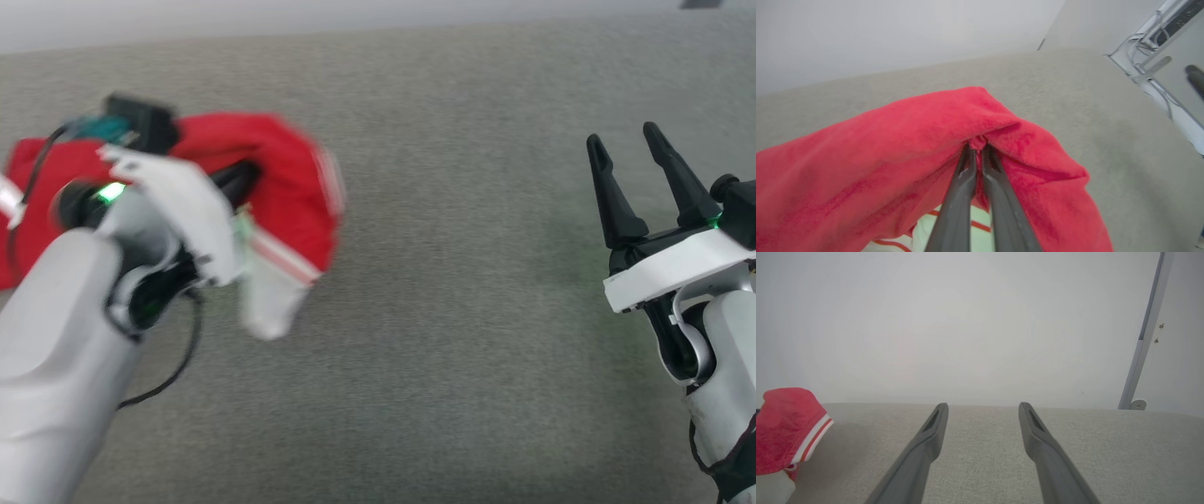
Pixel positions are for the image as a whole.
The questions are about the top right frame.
Operator: Tell me how far into the scene point (952,78) sits, measured from the camera. (Unit: millimeters) Leave out the unit.
Robot: 311
Operator: How long would a straight line from point (818,111) to point (961,83) be, in millimeters? Leave out the unit.
Robot: 208
Operator: What is the distance between the camera and point (926,85), in millimeters? Leave out the unit.
Robot: 288
Operator: Please tell me the depth of point (961,83) as seen from the camera. (Unit: millimeters) Leave out the unit.
Robot: 309
Operator: Please compare point (914,80) and point (818,111) and say which is nearer to the camera.
Robot: point (818,111)
Operator: How far does point (1010,90) sit from point (914,80), in millimeters? Leave out the unit.
Robot: 169
Operator: What is the distance between the camera and point (1111,136), in millimeters? Leave out the unit.
Robot: 310
Operator: please estimate depth for point (1010,90)
(Unit: millimeters) Leave out the unit.
Robot: 322
